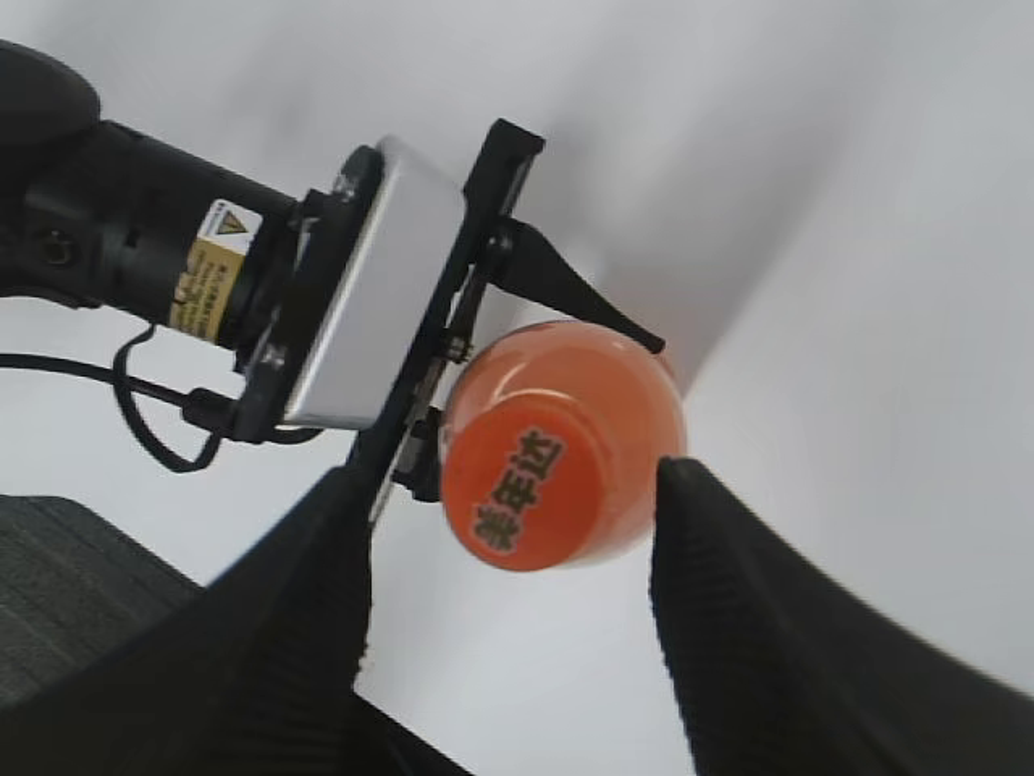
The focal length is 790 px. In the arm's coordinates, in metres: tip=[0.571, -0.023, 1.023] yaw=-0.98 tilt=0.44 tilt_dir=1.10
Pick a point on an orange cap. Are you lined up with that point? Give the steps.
Orange cap: pixel (522, 476)
Where the gripper would land: (527, 506)
Gap right in the picture ≈ 0.000 m
Gap up in the picture ≈ 0.005 m
Picture right, in the arm's axes = (cos(yaw), sin(yaw)) = (cos(-0.98), sin(-0.98)) = (0.557, -0.830)
Picture up, in the arm's axes = (-sin(yaw), cos(yaw)) = (0.830, 0.557)
Move = gap right × picture right + gap up × picture up = 0.000 × (0.557, -0.830) + 0.005 × (0.830, 0.557) = (0.004, 0.003) m
Goal = tip + move = (0.571, -0.023) + (0.004, 0.003) = (0.575, -0.020) m
Length of the move = √(0.004² + 0.003²) = 0.005 m
Lined up (within 0.02 m)? 0.005 < 0.02, so yes
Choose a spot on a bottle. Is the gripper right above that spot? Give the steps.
Bottle: pixel (561, 424)
Where the gripper would land: (527, 506)
Gap right in the picture ≈ 0.005 m
Gap up in the picture ≈ 0.013 m
Picture right, in the arm's axes = (cos(yaw), sin(yaw)) = (cos(-0.98), sin(-0.98)) = (0.557, -0.830)
Picture up, in the arm's axes = (-sin(yaw), cos(yaw)) = (0.830, 0.557)
Move = gap right × picture right + gap up × picture up = 0.005 × (0.557, -0.830) + 0.013 × (0.830, 0.557) = (0.014, 0.003) m
Goal = tip + move = (0.571, -0.023) + (0.014, 0.003) = (0.585, -0.020) m
Length of the move = √(0.014² + 0.003²) = 0.014 m
Lined up (within 0.02 m)? 0.014 < 0.02, so yes
